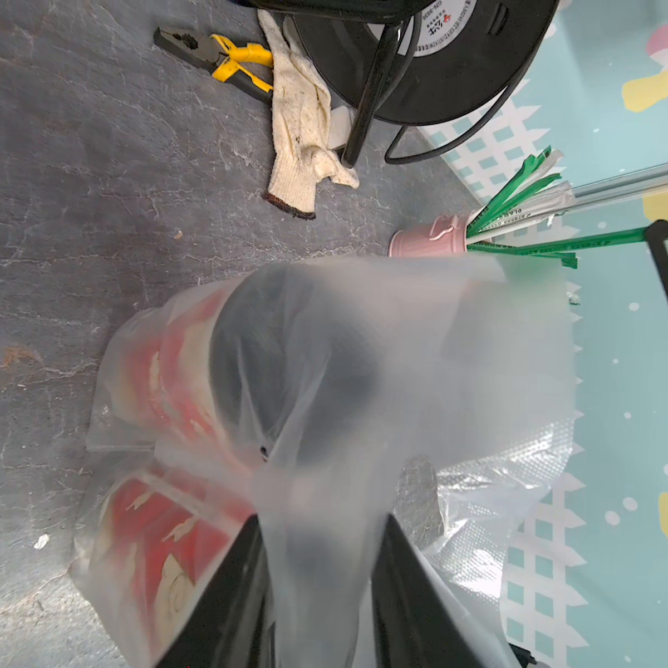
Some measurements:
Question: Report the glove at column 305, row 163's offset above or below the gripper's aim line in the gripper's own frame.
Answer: up by 0.052 meters

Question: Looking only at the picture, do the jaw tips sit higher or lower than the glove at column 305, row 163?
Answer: lower

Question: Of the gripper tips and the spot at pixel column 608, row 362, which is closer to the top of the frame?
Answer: the spot at pixel column 608, row 362

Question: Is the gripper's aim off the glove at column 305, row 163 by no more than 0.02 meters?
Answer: nope

